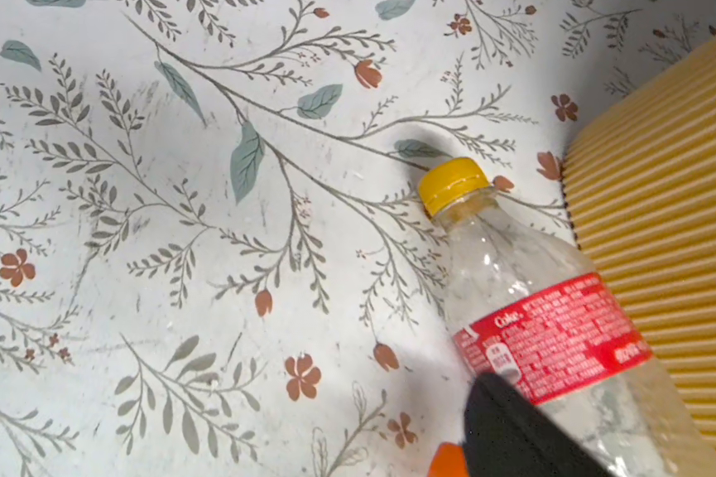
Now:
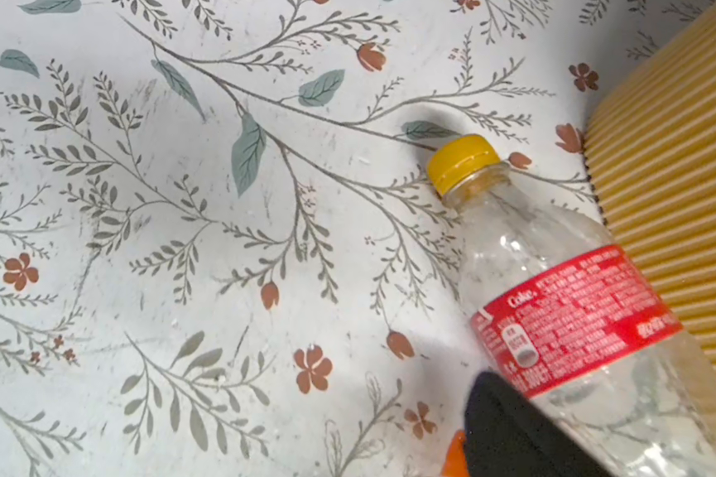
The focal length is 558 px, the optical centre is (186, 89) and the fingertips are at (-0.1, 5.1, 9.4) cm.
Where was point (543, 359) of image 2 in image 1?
[525, 378]
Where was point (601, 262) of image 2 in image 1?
[583, 289]
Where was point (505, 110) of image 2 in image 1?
[491, 134]
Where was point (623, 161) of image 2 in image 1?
[601, 191]
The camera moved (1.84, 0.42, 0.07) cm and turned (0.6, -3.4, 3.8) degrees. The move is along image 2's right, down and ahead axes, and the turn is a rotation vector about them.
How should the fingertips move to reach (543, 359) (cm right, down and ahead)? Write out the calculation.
Match in image 1: (525, 378)
Lens distortion: small
Corrected for the turn = (525, 378) rotated by (-0.6, 3.4, -3.8) degrees = (594, 372)
Shift in x = 594 − 543 = 51 px
Pixels from centre = 594 − 186 = 408 px
Depth = (focal length × move right − pixels from centre × move ahead) / shift = (558 × 1.84 − 408 × 0.07) / 51 = (1026.72 − 28.56) / 51 = 998.16 / 51 = 19.6 cm
Right of the camera ≈ 12.6 cm
Down from the camera ≈ 8.9 cm
Offset = (right, down, depth) − fingertips = (12.6, 8.9, 19.6) − (-0.1, 5.1, 9.4) = (12.7, 3.8, 10.2) cm
Would the fingertips close on that exact spot? no
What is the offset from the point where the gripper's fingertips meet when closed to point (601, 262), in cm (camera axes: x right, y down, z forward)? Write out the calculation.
Match in image 1: (583, 289)
Lens distortion: small
Corrected for the turn = (583, 289) rotated by (-0.6, 3.4, -3.8) degrees = (650, 276)
Shift in x = 650 − 601 = 49 px
Pixels from centre = 650 − 186 = 464 px
Depth = (focal length × move right − pixels from centre × move ahead) / shift = (558 × 1.84 − 464 × 0.07) / 49 = (1026.72 − 32.48) / 49 = 994.24 / 49 = 20.3 cm
Right of the camera ≈ 15.1 cm
Down from the camera ≈ 5.9 cm
Offset = (right, down, depth) − fingertips = (15.1, 5.9, 20.3) − (-0.1, 5.1, 9.4) = (15.2, 0.8, 10.9) cm
Would the fingertips close on that exact spot? no
